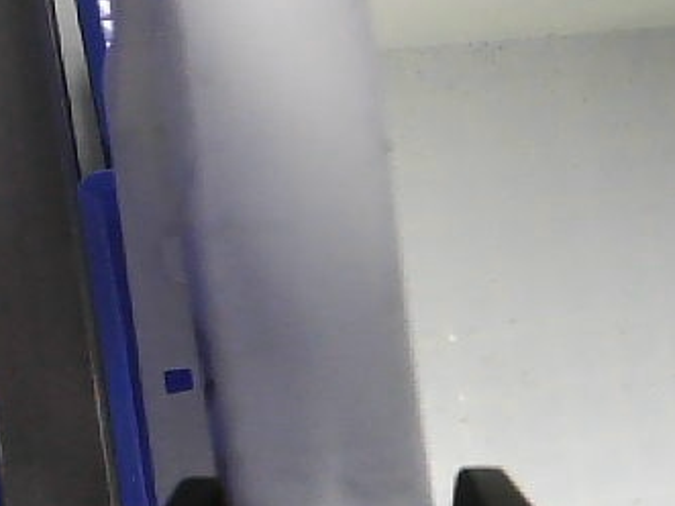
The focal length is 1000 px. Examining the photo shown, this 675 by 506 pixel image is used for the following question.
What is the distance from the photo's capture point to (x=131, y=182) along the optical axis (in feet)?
0.821

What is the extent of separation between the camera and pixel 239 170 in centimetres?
8.2

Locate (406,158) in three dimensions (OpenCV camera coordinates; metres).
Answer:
(0.020, -0.028, 0.295)

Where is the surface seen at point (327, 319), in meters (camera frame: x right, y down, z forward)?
(-0.001, 0.005, 0.083)

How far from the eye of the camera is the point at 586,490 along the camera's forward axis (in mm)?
294

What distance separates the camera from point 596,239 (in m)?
0.304

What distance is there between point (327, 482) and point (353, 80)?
0.112 feet

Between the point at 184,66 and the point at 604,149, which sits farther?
the point at 604,149

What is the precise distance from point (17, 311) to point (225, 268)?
0.271m

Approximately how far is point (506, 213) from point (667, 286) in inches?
2.20

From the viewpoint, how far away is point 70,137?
0.357 meters

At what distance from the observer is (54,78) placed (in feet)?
1.205

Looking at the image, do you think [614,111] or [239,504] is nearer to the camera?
[239,504]

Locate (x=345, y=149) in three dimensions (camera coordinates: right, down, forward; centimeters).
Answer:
(0.1, -0.8, 8.3)

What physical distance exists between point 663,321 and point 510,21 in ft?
0.333

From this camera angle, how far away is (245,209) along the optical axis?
82mm

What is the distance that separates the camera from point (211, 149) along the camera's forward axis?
3.30 inches

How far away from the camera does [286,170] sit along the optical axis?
0.080 metres

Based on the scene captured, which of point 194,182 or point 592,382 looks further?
point 592,382

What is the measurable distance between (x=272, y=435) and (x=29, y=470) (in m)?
0.261
